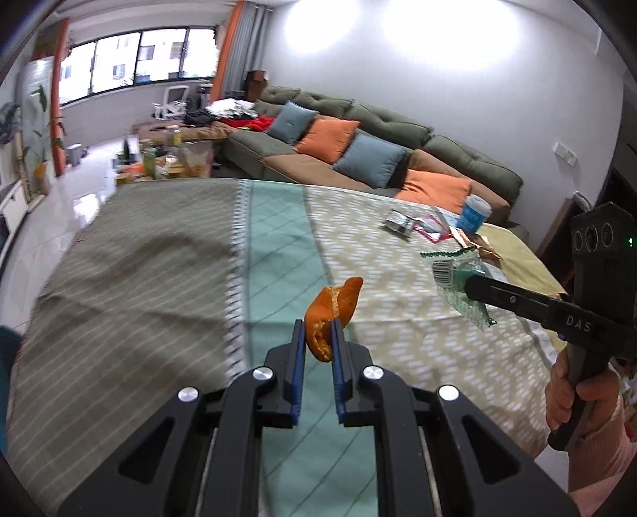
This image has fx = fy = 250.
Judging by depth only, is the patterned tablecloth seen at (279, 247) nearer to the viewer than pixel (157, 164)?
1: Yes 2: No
1
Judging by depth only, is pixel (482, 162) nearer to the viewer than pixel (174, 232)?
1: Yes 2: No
2
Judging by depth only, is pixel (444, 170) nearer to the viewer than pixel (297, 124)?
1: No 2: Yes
2
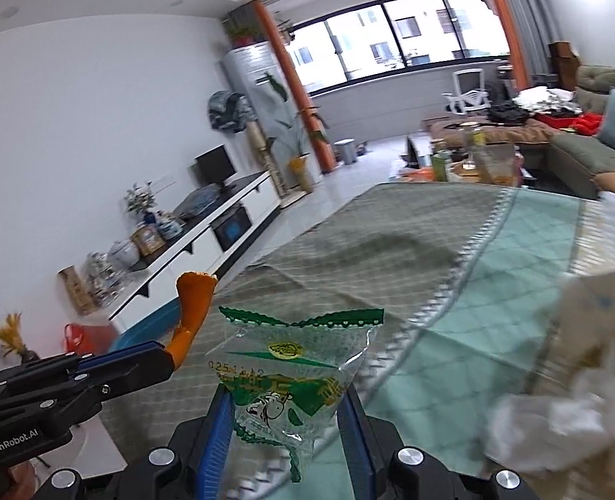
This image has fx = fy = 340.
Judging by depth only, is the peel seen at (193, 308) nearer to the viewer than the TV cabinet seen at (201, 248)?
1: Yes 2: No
1
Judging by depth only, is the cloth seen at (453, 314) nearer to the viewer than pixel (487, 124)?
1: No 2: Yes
2
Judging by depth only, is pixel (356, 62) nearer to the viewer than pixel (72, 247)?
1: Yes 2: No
2
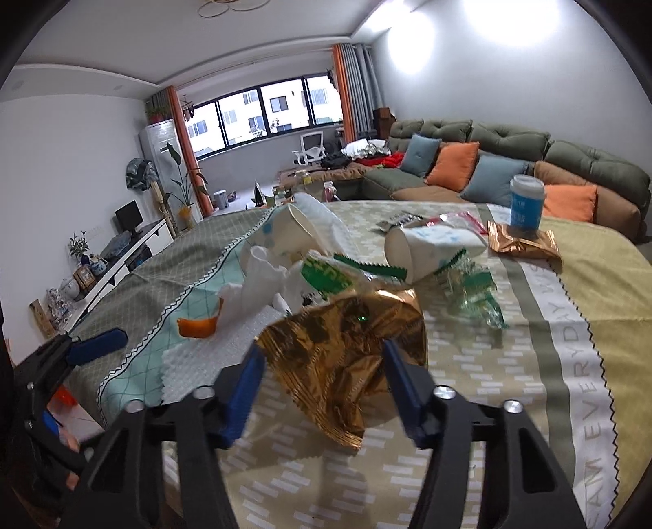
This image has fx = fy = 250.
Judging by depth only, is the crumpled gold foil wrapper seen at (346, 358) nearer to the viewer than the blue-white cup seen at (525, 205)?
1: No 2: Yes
2
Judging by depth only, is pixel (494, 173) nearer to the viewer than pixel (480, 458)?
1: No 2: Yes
1
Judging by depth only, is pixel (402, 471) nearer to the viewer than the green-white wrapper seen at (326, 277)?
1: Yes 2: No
1
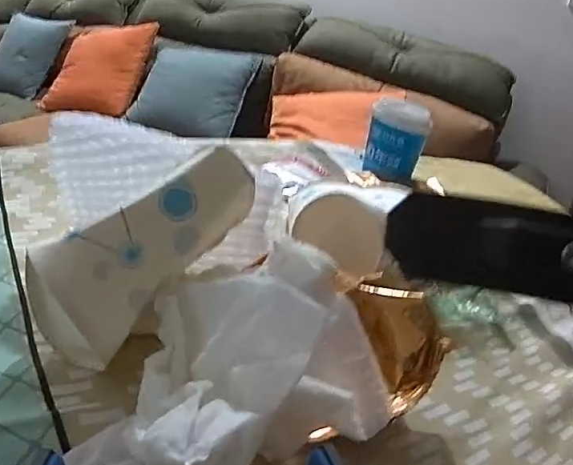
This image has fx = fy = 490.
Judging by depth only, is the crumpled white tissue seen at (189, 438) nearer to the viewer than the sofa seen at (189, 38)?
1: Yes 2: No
1
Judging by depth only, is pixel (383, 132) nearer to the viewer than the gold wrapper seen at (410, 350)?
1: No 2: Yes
1
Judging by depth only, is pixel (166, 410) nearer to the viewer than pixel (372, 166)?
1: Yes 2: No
1
